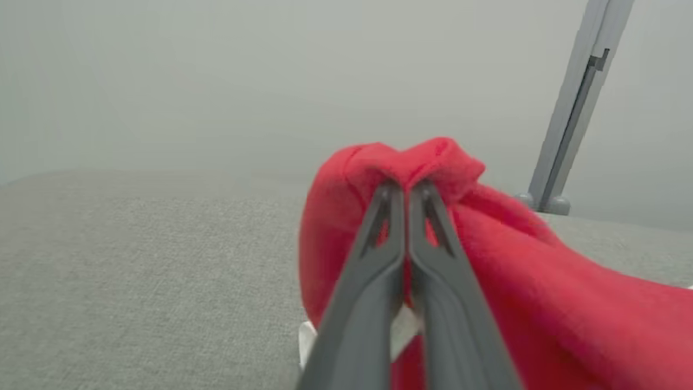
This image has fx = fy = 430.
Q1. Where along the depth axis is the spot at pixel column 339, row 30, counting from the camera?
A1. Roughly 610 mm.

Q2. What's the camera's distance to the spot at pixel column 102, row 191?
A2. Roughly 406 mm.

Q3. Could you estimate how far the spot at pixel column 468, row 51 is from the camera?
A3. Roughly 599 mm.

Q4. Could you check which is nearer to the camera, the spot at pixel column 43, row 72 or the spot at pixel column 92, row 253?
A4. The spot at pixel column 92, row 253.

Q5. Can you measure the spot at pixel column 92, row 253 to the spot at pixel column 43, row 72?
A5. Roughly 538 mm.

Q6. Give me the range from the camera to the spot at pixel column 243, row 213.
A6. Roughly 381 mm.

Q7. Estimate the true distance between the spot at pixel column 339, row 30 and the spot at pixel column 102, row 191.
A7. Roughly 369 mm.

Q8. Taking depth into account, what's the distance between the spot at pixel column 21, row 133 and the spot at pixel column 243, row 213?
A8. Roughly 617 mm.

